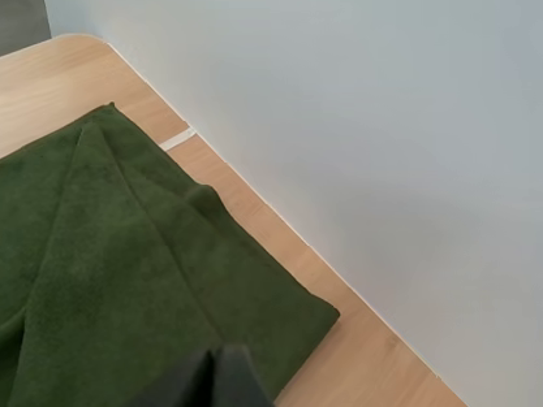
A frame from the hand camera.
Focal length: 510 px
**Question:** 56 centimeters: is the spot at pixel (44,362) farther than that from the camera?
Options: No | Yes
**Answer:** No

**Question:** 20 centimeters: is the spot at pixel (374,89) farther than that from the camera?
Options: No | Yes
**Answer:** Yes

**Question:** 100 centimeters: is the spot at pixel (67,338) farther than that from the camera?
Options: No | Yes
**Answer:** No

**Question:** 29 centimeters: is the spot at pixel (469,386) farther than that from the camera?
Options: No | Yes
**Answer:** Yes

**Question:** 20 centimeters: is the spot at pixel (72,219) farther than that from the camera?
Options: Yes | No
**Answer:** Yes

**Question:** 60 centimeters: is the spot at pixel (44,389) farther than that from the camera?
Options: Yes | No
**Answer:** No

